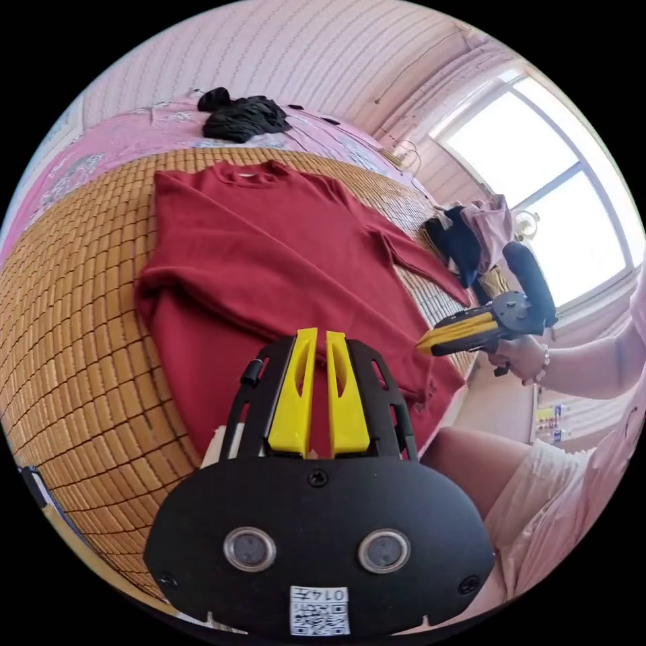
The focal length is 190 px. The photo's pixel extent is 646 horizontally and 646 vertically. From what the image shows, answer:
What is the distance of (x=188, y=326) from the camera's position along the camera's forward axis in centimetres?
17.2

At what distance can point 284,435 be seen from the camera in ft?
0.205

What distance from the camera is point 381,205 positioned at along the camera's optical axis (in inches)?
19.92

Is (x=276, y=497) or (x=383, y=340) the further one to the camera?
(x=383, y=340)

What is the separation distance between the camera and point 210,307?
7.32 inches

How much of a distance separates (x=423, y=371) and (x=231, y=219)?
392 millimetres

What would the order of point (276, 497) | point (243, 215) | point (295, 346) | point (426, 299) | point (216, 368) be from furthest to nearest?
point (426, 299), point (243, 215), point (216, 368), point (295, 346), point (276, 497)

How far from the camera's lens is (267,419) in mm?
67

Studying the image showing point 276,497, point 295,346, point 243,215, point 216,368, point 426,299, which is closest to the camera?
point 276,497

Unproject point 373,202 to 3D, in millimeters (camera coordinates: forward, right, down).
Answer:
(484, 142, -380)

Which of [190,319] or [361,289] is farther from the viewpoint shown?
[361,289]

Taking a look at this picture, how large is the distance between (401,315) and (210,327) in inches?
12.17

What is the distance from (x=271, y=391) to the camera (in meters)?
0.078

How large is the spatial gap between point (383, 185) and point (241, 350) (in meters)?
0.790

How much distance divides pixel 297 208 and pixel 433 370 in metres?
0.406

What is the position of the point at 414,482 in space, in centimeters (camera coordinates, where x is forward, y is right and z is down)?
(4.3, 2.7, 4.6)

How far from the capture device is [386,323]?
308mm

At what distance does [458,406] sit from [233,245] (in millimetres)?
1739

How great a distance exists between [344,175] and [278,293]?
0.519 m

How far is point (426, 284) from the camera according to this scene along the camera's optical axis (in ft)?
1.485

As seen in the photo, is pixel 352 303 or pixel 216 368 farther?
pixel 352 303

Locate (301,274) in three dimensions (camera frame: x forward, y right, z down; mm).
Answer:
(250, -34, -76)

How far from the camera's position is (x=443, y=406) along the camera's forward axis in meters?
0.316
